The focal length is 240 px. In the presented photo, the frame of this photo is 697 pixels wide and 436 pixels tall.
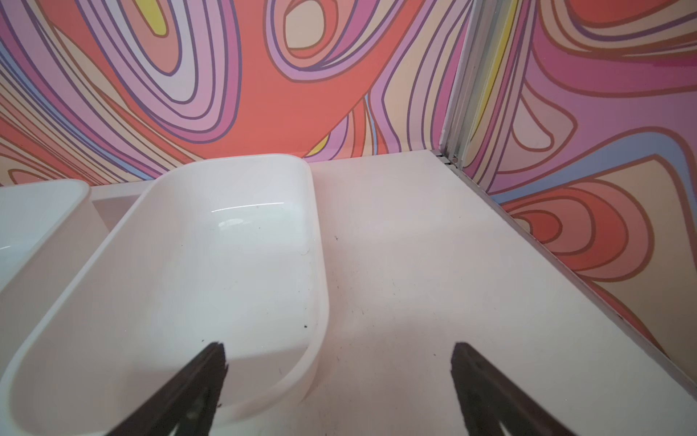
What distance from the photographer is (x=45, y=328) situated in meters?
0.13

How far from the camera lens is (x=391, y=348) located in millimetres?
186

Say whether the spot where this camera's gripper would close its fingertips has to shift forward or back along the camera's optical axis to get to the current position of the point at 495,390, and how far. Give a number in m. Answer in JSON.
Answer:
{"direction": "back", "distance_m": 0.025}

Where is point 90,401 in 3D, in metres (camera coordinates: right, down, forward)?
(-0.146, 0.103, 0.145)

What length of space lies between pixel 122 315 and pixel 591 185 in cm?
45.2

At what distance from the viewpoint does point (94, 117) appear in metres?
0.37

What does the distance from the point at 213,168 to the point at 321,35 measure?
0.24 metres

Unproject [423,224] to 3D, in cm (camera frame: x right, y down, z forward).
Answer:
(10.4, 0.9, 29.0)

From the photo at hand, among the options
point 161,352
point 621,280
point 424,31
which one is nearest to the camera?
point 161,352

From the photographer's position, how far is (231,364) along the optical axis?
6.96 inches

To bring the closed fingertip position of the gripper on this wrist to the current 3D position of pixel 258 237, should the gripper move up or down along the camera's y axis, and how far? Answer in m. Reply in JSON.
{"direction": "up", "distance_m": 0.028}

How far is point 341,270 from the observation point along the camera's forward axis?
9.49 inches

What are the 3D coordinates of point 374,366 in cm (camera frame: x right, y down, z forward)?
(2.8, 10.2, 17.7)

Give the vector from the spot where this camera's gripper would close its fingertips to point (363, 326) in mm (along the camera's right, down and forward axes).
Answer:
(24, 34, 105)

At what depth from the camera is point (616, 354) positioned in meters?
0.18

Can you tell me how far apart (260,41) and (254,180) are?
0.20 meters

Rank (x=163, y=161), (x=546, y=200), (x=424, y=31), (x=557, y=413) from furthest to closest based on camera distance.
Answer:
1. (x=163, y=161)
2. (x=424, y=31)
3. (x=546, y=200)
4. (x=557, y=413)

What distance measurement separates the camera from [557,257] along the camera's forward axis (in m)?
0.30

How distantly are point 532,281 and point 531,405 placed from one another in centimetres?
21.3

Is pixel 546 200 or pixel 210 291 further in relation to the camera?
pixel 546 200

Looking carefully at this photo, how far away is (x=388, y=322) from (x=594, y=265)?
0.825ft

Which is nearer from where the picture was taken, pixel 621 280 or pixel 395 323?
pixel 395 323

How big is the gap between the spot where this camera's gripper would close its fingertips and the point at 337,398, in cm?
9.4

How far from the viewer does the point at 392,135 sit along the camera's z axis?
45.1 cm

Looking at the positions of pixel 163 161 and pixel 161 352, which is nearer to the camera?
pixel 161 352

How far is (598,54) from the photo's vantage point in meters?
0.24

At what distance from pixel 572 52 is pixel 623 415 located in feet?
1.03
